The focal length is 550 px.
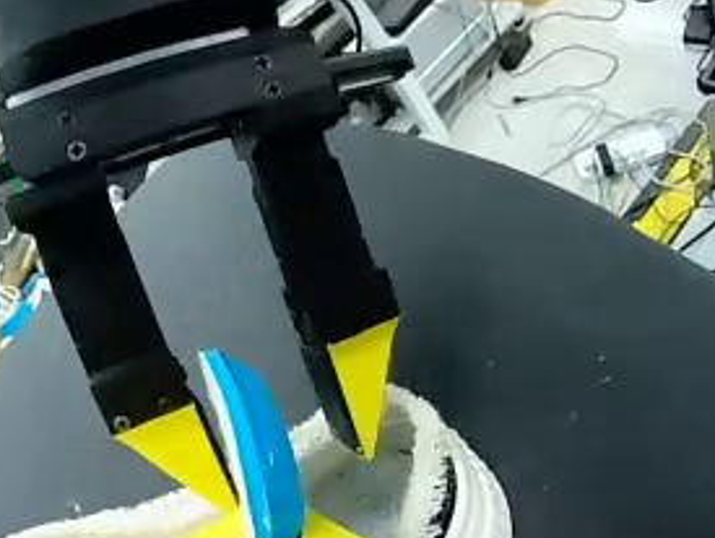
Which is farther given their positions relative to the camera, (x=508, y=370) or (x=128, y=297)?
(x=508, y=370)

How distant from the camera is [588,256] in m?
0.206

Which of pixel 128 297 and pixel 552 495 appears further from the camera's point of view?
pixel 552 495

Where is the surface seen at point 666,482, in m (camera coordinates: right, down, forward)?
(0.096, 0.061, 0.139)

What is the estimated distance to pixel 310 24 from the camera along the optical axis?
1.929 meters

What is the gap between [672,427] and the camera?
14.8 centimetres

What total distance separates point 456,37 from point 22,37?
170.2 centimetres

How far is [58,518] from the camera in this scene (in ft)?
0.926

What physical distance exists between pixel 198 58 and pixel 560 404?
0.153 m

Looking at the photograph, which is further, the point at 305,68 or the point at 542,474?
the point at 542,474

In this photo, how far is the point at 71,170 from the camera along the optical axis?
0.104 m

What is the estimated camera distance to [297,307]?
0.458ft

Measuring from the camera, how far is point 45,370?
42.1cm

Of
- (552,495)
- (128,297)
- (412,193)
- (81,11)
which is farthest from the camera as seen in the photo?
(412,193)

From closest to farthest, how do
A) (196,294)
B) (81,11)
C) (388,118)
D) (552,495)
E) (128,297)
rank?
1. (81,11)
2. (128,297)
3. (552,495)
4. (196,294)
5. (388,118)

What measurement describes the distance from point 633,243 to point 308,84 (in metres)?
0.143

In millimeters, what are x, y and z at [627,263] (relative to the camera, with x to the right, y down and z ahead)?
(104, -4, 193)

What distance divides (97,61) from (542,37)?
6.164 ft

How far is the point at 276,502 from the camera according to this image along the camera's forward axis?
9.2 cm

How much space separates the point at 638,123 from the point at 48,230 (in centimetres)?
144.0

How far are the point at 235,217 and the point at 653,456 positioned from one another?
308 mm

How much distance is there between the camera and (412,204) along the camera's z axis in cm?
28.2

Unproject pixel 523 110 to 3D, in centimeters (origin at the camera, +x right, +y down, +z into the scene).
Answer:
(49.4, -46.5, 151.9)
